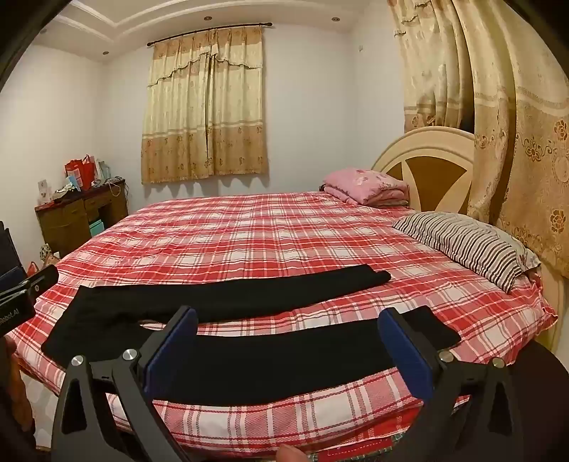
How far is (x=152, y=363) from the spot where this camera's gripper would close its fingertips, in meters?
0.085

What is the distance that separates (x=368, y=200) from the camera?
119.3cm

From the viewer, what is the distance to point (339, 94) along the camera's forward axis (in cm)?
204.6

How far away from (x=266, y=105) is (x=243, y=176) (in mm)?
877

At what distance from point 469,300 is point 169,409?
0.599 meters

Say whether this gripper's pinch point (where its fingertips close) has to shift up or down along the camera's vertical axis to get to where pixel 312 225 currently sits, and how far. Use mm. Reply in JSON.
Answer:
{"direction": "up", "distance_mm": 117}

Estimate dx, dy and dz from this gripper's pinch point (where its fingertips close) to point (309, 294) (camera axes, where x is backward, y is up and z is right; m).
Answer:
(-0.342, -0.072, 0.051)

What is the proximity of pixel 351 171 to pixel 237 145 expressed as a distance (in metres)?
1.360

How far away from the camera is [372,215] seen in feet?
3.444

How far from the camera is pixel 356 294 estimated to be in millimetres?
456

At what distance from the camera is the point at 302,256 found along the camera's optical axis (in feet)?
2.161

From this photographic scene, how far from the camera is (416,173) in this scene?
3.867 feet

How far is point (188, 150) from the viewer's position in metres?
2.101

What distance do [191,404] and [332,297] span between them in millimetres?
346

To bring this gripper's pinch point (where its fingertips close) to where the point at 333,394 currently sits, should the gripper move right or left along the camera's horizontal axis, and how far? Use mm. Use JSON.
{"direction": "right", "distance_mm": 59}

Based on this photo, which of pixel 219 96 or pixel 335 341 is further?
pixel 219 96

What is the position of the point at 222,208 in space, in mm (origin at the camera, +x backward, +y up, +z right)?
(-1226, 210, -370)

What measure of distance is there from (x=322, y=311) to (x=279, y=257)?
0.939ft

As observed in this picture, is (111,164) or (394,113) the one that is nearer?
(394,113)

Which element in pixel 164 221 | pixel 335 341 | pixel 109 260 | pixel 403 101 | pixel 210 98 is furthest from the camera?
pixel 210 98

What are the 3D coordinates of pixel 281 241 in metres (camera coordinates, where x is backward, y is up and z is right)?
(-0.766, 0.012, -0.017)

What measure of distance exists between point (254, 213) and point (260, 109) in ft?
5.232

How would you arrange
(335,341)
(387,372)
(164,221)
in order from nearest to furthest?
(387,372) → (335,341) → (164,221)

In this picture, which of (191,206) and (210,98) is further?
(210,98)

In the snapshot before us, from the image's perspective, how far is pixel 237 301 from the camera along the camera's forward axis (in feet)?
1.462

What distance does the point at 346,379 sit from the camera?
0.803 ft

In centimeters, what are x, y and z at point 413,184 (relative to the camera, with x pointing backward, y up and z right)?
(-123.5, 40.2, 84.1)
